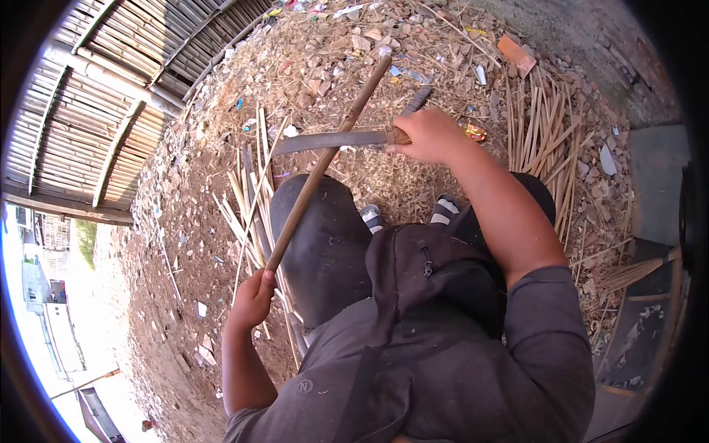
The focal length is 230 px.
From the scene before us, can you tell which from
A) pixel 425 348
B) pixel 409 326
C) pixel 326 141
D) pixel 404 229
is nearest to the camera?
pixel 425 348

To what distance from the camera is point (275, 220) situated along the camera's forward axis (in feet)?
1.39

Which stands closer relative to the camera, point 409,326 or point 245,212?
point 409,326

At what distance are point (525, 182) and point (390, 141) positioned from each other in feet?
0.81

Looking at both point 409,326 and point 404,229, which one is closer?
point 409,326

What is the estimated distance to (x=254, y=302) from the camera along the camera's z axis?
1.140ft

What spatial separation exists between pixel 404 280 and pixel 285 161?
2.568 feet

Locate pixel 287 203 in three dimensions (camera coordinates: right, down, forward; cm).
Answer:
(-11.8, -2.7, 41.2)

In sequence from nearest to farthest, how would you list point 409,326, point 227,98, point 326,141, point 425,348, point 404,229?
1. point 425,348
2. point 409,326
3. point 404,229
4. point 326,141
5. point 227,98

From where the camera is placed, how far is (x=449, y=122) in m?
0.31

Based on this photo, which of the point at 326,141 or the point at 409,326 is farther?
the point at 326,141

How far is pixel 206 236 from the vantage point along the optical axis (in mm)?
967

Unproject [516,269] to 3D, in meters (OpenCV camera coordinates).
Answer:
(0.228, 0.071, 0.248)

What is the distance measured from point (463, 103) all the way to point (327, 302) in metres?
0.87

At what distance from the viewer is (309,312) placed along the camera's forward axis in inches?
16.70

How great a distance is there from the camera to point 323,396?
0.625ft

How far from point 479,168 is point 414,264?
168 millimetres

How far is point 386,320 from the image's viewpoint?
217 millimetres

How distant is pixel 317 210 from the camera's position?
403 millimetres

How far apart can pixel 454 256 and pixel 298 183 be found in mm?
300

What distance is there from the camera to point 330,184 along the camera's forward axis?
0.43m

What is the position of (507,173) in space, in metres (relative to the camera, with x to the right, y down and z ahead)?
(0.225, -0.064, 0.267)

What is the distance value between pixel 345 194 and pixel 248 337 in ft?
1.08
